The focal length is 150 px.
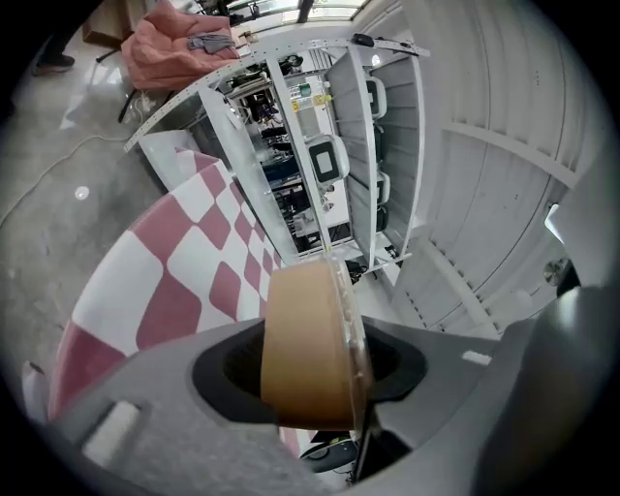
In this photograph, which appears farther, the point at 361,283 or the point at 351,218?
the point at 361,283

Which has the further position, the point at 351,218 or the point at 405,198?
the point at 351,218

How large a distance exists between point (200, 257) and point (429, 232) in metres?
3.439

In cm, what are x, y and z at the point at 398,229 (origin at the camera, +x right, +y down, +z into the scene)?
(111.9, -23.1, 167.6)

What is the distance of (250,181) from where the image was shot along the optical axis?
3.234ft

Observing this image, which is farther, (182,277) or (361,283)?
(361,283)

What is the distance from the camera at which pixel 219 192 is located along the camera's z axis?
0.310 metres

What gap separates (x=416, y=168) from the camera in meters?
1.004

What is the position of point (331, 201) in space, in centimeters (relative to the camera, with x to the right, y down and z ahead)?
(81.2, -169.6, 528.4)

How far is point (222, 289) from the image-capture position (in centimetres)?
23.3

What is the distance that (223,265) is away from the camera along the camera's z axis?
25.8cm

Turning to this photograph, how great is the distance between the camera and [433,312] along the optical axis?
2.878m

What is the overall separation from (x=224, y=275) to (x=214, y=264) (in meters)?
0.029

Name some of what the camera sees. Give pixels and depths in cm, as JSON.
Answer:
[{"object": "check cloth", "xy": [184, 261], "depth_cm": 17.0}]

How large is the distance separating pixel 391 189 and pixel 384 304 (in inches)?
208.57

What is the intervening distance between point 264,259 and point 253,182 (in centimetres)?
84.8

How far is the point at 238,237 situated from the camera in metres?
0.349

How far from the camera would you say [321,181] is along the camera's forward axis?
3.221 ft
